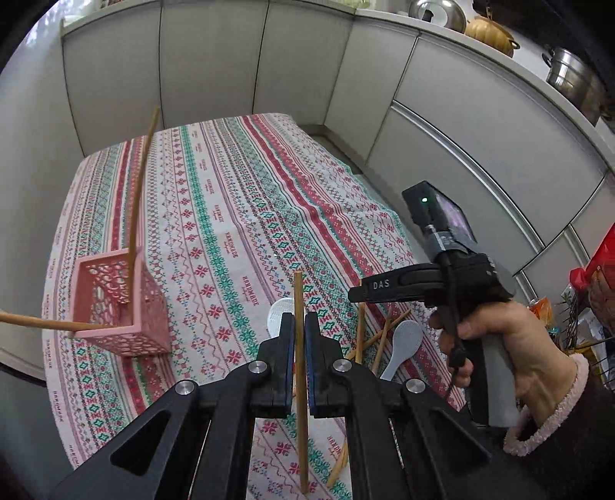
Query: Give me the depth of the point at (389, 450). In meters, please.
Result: 0.041
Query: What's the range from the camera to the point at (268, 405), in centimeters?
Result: 6.5
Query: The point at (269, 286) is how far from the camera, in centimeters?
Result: 29.2
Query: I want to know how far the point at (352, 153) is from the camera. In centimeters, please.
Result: 104.4
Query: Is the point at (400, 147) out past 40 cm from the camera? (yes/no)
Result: yes
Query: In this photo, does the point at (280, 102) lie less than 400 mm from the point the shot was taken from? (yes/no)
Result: no
